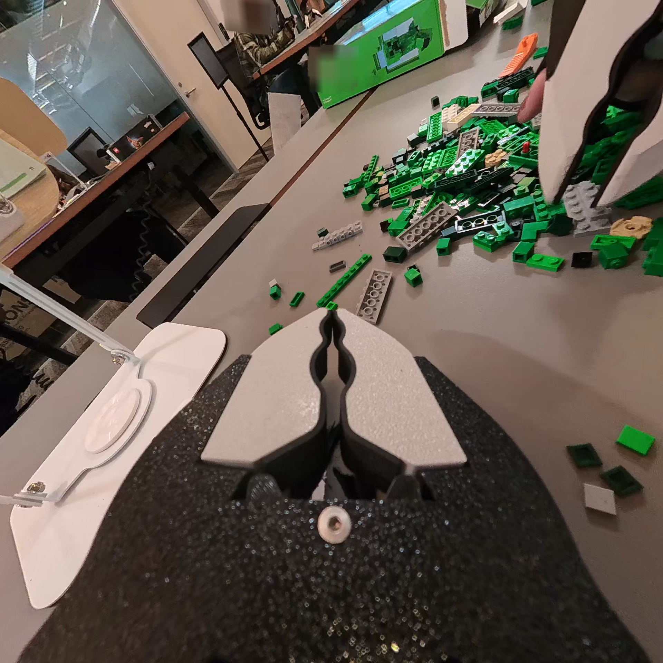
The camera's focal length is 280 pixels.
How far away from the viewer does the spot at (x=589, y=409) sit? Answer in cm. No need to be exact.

12 centimeters

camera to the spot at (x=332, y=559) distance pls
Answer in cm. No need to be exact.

5 centimeters

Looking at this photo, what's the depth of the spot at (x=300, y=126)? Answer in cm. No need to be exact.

246 centimeters

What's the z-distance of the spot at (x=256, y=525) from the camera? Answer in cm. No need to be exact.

5 centimeters

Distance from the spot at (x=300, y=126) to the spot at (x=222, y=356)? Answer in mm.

2871 millimeters

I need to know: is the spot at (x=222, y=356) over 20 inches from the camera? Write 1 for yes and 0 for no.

0

